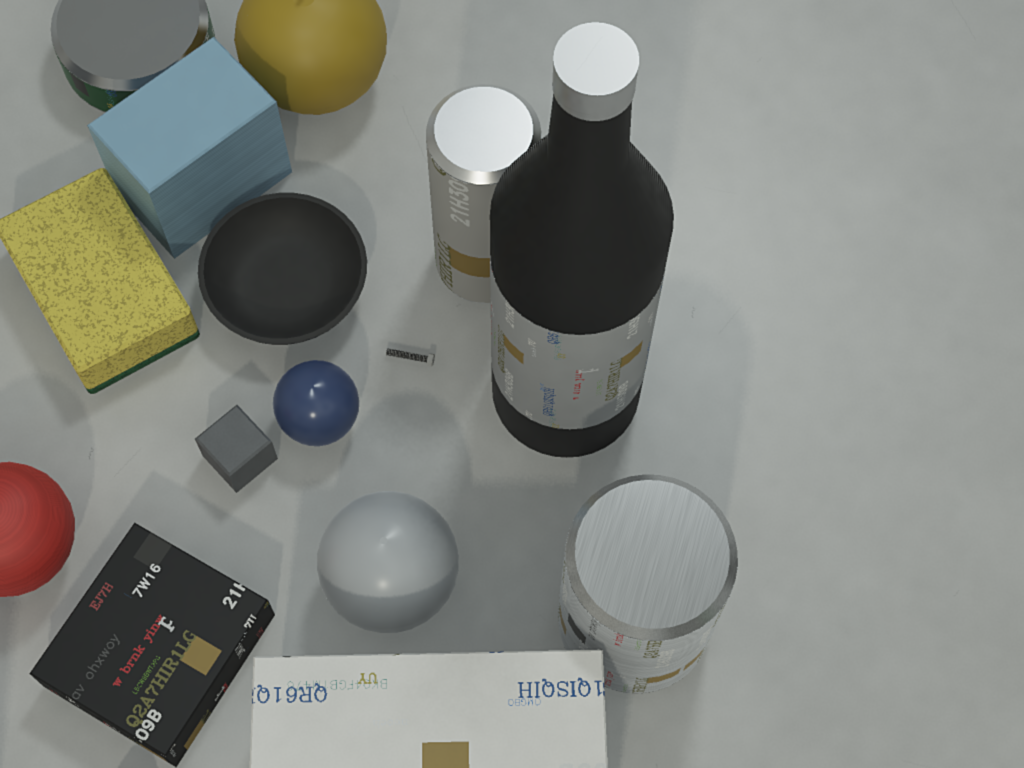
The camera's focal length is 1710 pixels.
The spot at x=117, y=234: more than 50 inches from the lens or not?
no
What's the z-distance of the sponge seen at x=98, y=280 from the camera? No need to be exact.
34 inches
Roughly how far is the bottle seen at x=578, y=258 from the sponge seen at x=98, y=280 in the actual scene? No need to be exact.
12 inches
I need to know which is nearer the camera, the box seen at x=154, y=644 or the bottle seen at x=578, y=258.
the bottle
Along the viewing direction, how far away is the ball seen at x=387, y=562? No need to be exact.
30 inches
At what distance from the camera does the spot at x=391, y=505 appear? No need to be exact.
31 inches
